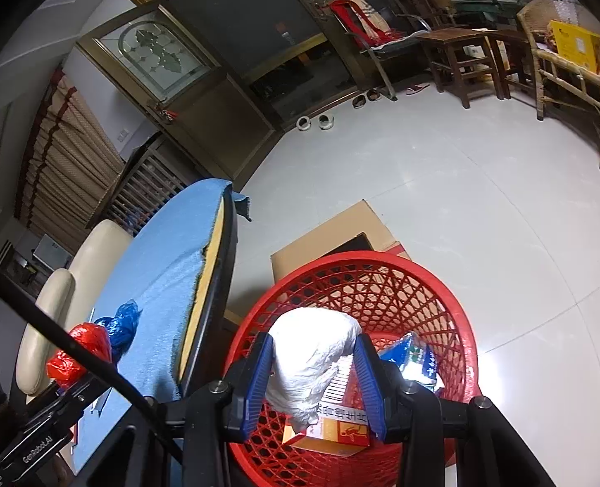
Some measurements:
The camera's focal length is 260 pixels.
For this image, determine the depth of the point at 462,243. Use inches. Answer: The camera is 30.4 in from the point at 462,243.
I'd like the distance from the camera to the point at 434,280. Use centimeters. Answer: Close to 18.6 cm.
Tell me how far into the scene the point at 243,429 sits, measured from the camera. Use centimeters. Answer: 5.8 cm or so.
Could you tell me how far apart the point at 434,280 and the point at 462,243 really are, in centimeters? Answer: 74.9 cm
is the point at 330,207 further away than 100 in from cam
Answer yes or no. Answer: No
